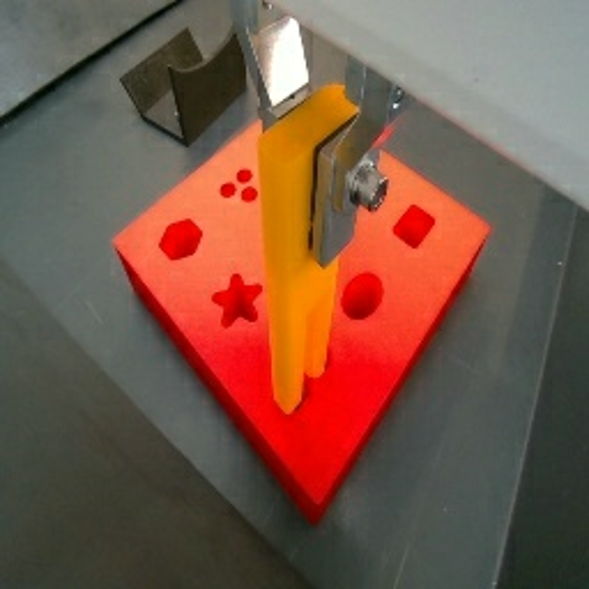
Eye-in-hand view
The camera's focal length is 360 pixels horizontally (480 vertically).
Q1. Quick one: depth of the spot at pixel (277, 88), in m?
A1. I'd estimate 0.115 metres.

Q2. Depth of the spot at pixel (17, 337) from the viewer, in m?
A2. Roughly 0.271 metres from the viewpoint.

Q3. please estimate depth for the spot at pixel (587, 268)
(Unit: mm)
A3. The depth is 314 millimetres.

